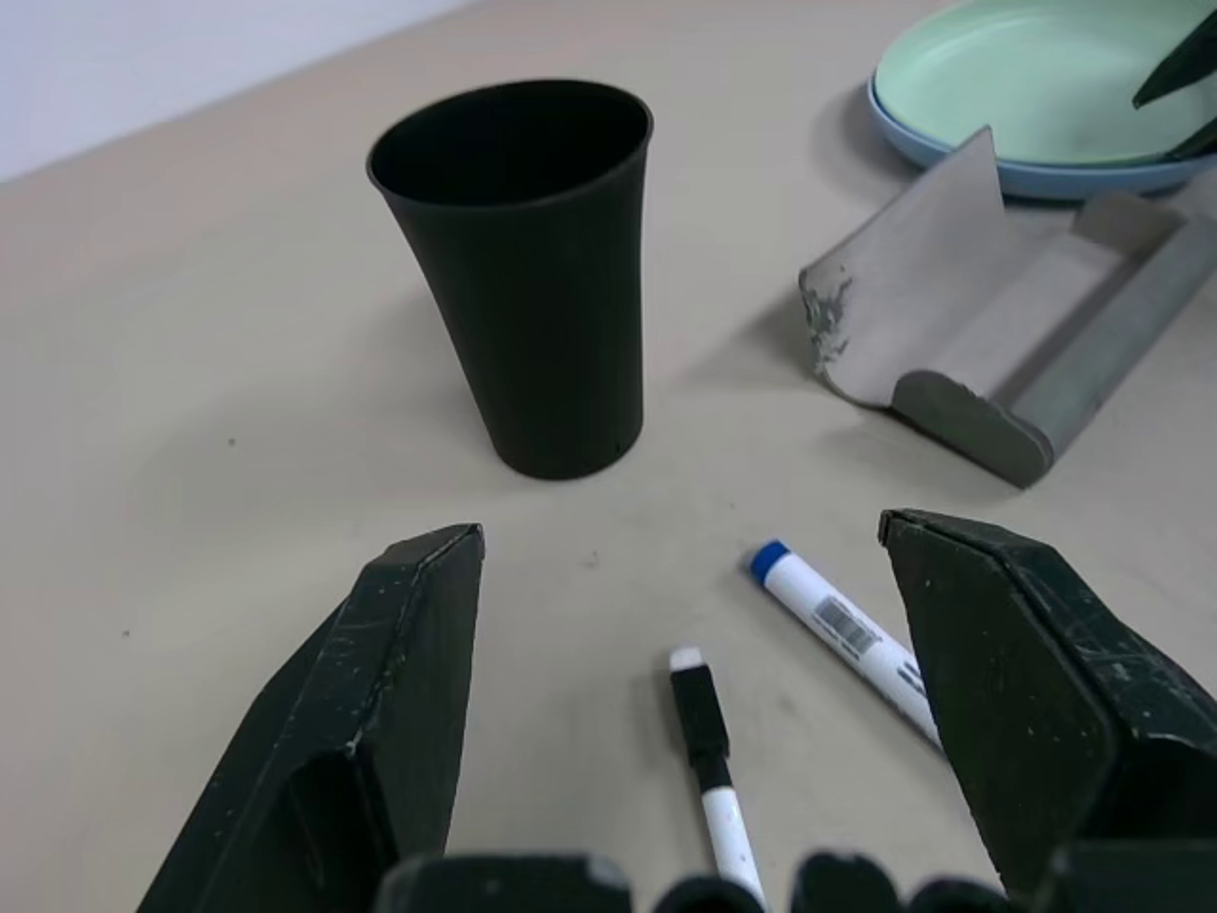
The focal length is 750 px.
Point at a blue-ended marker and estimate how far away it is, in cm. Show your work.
Location: (818, 603)
Edge pixels: (842, 657), (873, 624)
Size in pixels = sqrt((873 - 842)**2 + (657 - 624)**2) = 45 px
Real size ~ 1.2 cm
Distance from the camera = focal length * real size / size in pixels = 750 * 1.2 / 45 = 20.0 cm
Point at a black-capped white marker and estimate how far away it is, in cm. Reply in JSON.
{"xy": [698, 712], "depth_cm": 18.6}
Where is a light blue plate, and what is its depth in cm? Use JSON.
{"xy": [1033, 181], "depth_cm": 32.8}
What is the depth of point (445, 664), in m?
0.081
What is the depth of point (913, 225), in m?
0.287
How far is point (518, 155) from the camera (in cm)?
23.3
